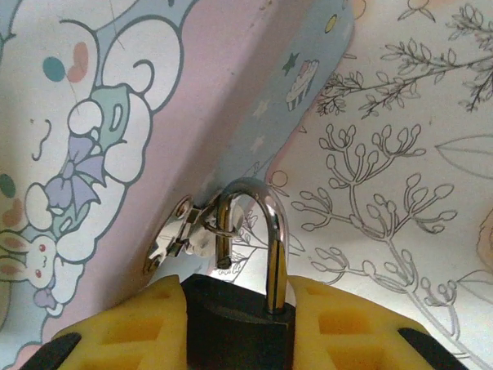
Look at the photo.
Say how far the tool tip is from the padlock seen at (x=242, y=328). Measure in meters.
0.023 meters
